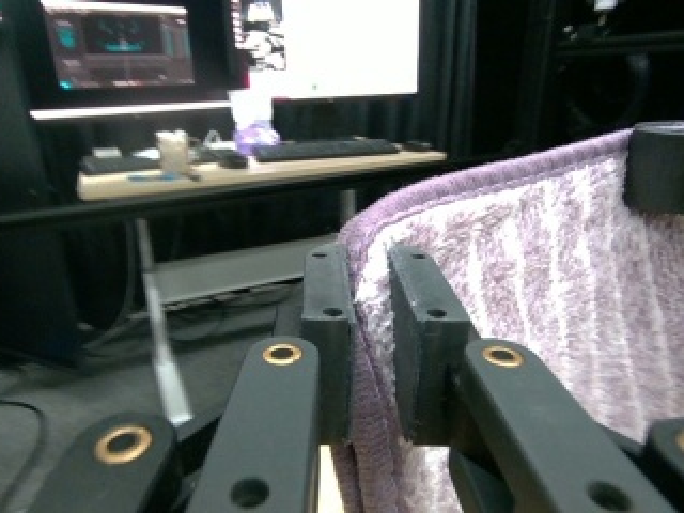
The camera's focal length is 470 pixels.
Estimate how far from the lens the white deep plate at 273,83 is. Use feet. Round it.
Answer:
I can't find the white deep plate in this picture.
Let me know whether the point at 206,50 is farther from the camera than 2.9 ft.
Answer:
Yes.
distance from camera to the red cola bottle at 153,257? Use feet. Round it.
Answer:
I can't answer that: there isn't a red cola bottle in the photo.
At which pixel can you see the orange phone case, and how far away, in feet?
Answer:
I don't see an orange phone case.
Point to a desk.
Answer:
259,174
